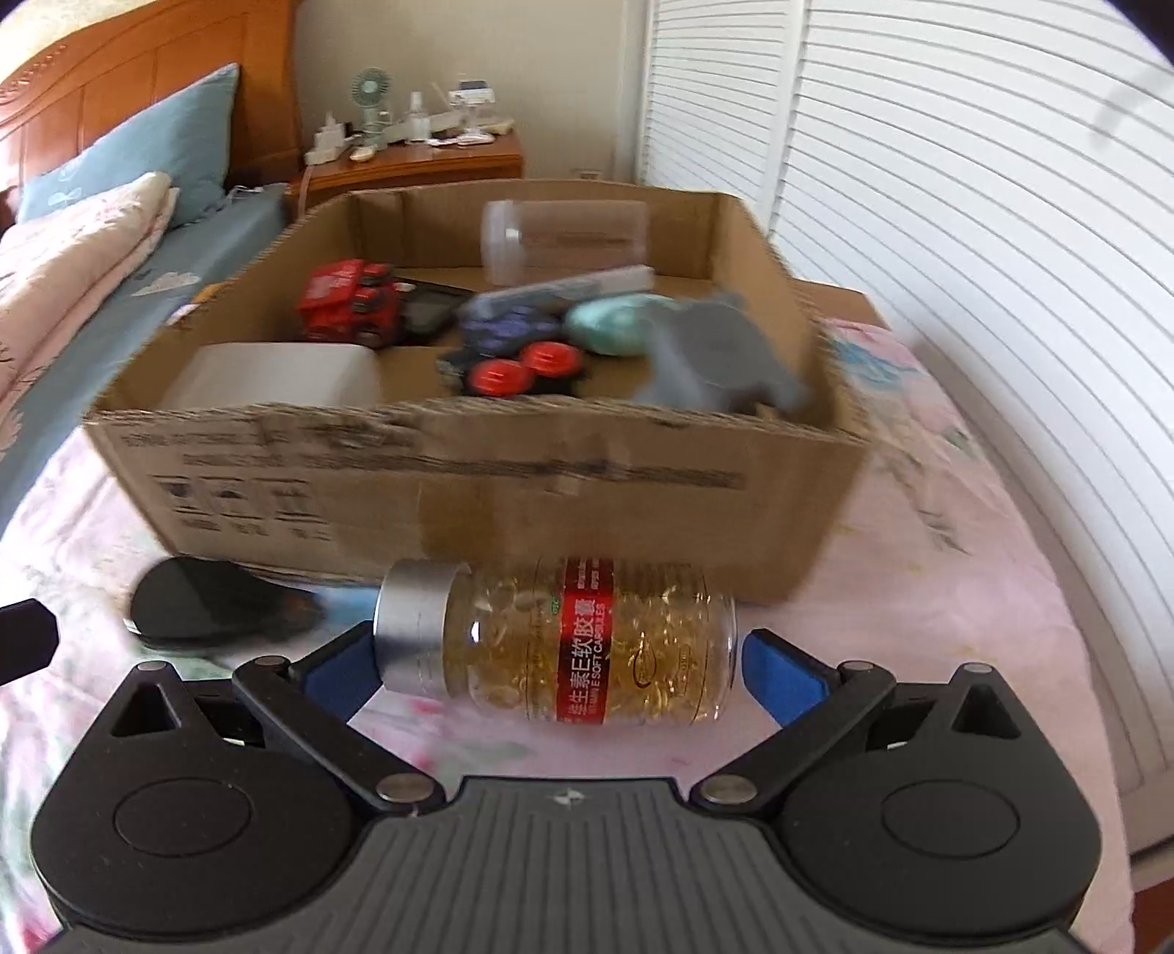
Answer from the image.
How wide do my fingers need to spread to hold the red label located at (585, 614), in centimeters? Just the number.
1.2
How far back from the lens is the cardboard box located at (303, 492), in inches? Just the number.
5.8
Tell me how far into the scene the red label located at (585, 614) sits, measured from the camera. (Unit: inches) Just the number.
5.1
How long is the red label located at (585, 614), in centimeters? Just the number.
4.3
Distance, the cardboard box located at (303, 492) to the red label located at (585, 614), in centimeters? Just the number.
8.8
